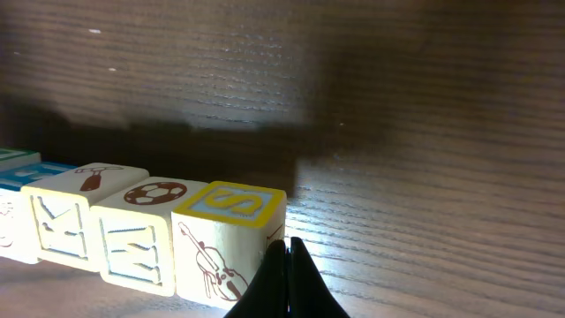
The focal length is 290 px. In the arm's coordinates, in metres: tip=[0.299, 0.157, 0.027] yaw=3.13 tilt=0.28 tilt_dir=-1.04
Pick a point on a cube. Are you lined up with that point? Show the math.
Cube: pixel (228, 221)
Spot straight below the gripper: (292, 217)
Offset right in the image ≈ -0.014 m
Offset up in the image ≈ 0.017 m
Image right, in the arm's axes = (cos(yaw), sin(yaw)) = (cos(3.13), sin(3.13)) = (-1.000, 0.012)
Image up, in the arm's axes = (-sin(yaw), cos(yaw)) = (-0.012, -1.000)
Move = offset right × image right + offset up × image up = -0.014 × (-1.000, 0.012) + 0.017 × (-0.012, -1.000) = (0.014, -0.017) m
Goal = tip + move = (0.299, 0.157) + (0.014, -0.017) = (0.313, 0.140) m
Distance to move = √(0.014² + (-0.017)²) = 0.022 m
Lined up (within 0.02 m)? 0.022 ≥ 0.02, so no
